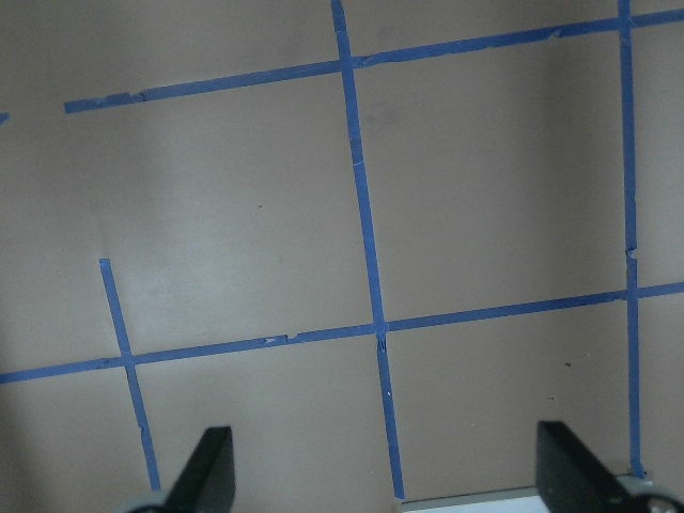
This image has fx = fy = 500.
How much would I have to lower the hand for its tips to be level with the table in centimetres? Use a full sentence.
To bring its tips level with the table, the hand must descend 30.6cm.

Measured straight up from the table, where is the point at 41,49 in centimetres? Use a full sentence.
Measured up from the table, the point at 41,49 is at 0.0cm.

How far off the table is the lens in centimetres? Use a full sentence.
The lens's height over the table is 45.1cm.

